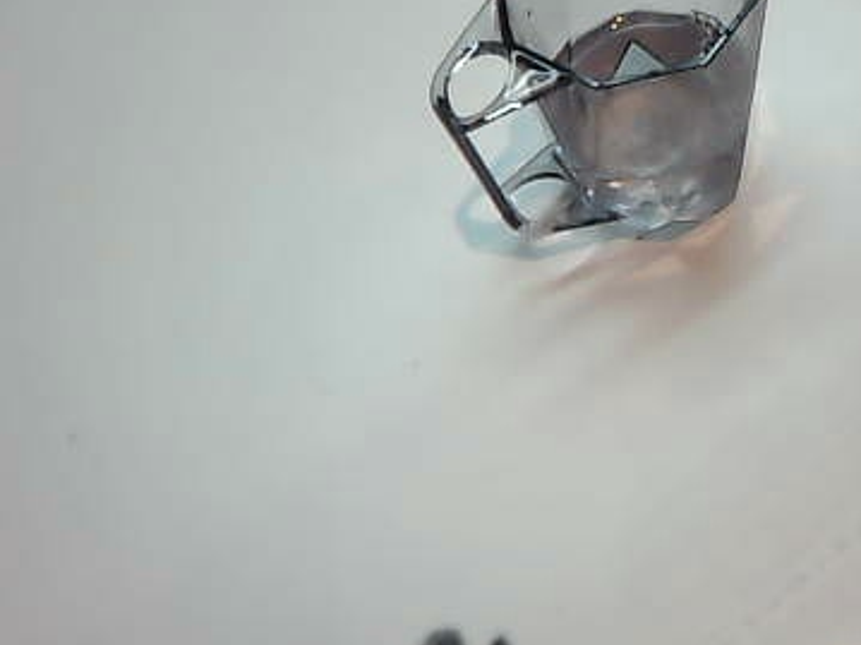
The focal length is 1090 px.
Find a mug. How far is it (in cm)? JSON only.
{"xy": [622, 15], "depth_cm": 37.9}
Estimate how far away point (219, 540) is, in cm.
36.4
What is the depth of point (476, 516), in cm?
35.5
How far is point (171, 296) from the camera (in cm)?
41.3
